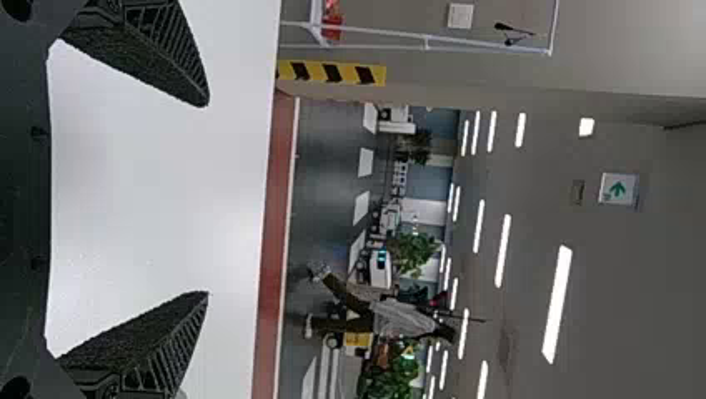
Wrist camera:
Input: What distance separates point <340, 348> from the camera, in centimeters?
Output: 536.8cm
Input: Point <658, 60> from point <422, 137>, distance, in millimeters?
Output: 10834mm
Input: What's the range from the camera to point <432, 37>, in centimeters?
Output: 164.4cm
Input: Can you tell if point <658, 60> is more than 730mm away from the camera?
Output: yep
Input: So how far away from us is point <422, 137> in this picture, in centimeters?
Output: 1243.3cm
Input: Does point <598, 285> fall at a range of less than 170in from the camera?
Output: yep
